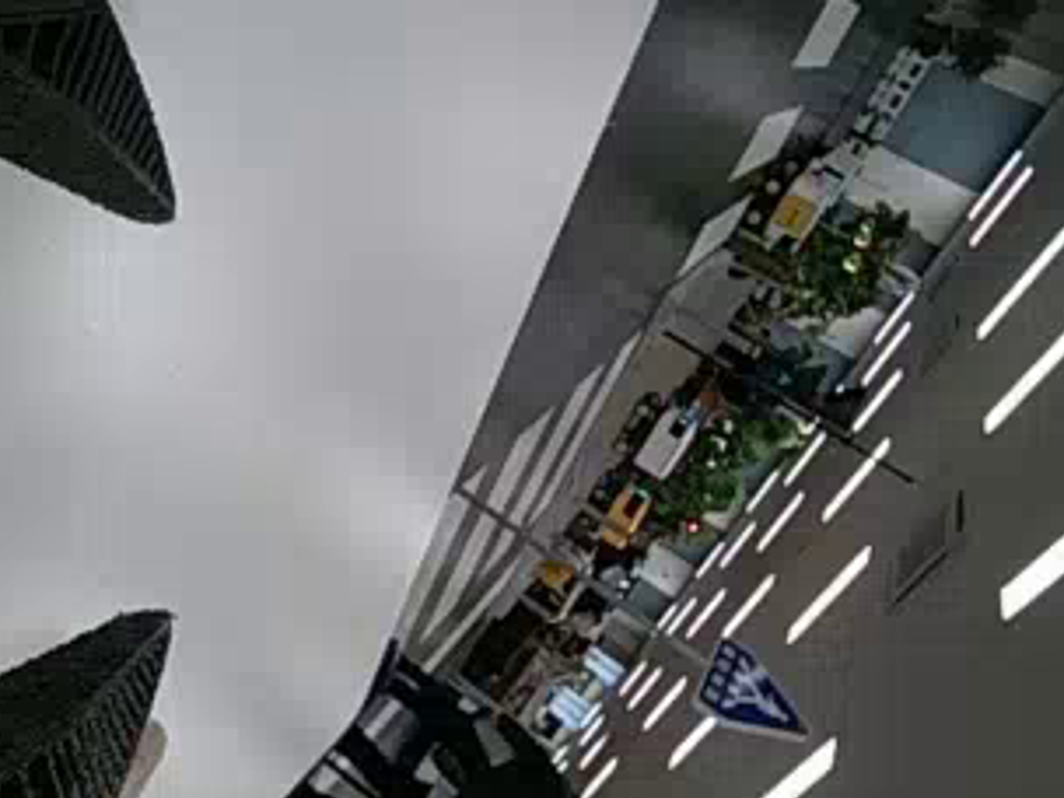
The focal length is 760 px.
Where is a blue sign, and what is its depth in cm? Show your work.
Position in the image: (740, 694)
Opposite edges: (713, 666), (785, 738)
Size in the image = sqrt((785 - 713)^2 + (738 - 666)^2) = 102 px
Actual size ≈ 41.6 cm
Distance = focal length * actual size / size in the image = 760 * 41.6 / 102 = 310.0 cm
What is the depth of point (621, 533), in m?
7.744
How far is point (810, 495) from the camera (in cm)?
756.4
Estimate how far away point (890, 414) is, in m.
7.242
